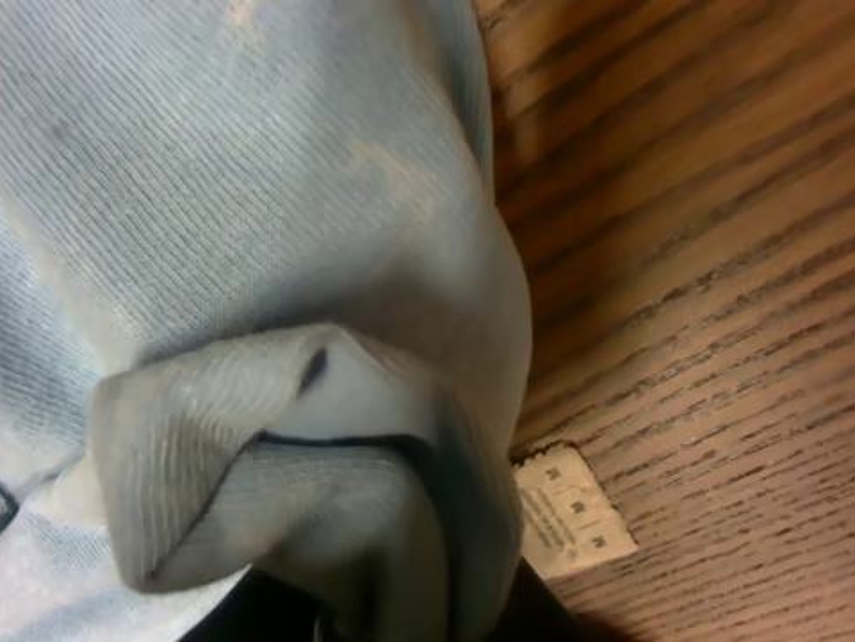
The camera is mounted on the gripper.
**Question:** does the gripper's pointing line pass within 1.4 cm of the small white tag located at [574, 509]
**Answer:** no

